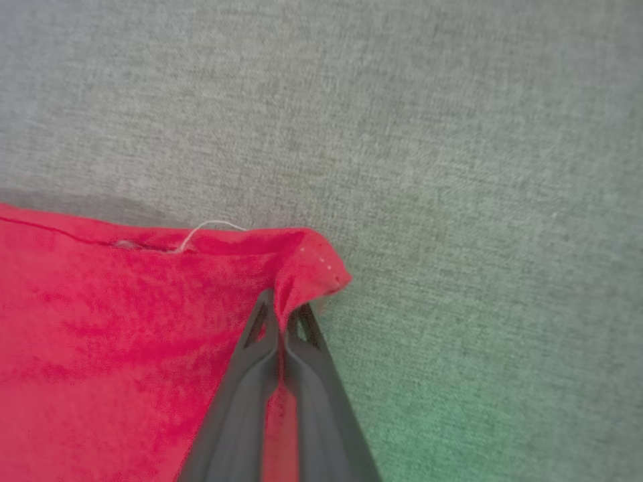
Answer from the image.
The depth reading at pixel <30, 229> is 95 mm.
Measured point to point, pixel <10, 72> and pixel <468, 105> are 167 mm apart.
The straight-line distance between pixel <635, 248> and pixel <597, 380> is 39 mm.
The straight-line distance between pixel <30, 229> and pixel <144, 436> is 76 mm.
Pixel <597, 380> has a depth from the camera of 100 mm.
